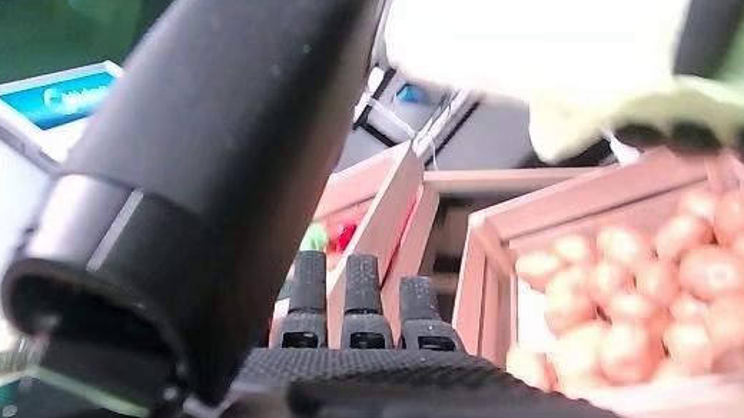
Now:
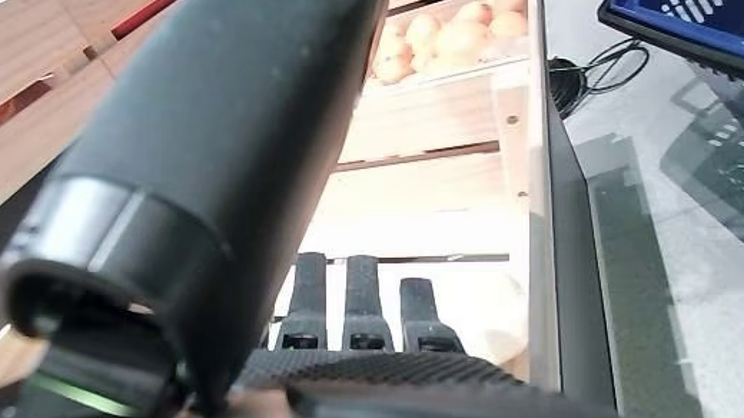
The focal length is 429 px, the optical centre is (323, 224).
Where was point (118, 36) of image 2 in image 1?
hidden
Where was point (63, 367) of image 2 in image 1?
on the gripper
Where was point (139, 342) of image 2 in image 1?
on the gripper
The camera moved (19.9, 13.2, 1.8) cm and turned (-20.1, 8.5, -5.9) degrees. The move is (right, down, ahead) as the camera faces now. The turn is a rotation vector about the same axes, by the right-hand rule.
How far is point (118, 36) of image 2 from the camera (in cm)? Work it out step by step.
Match in image 1: hidden, so can't triangulate
Depth: about 44.9 cm
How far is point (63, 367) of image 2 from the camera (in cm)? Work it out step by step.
Match in image 1: it moves with the camera, so can't triangulate
Depth: about 5.1 cm
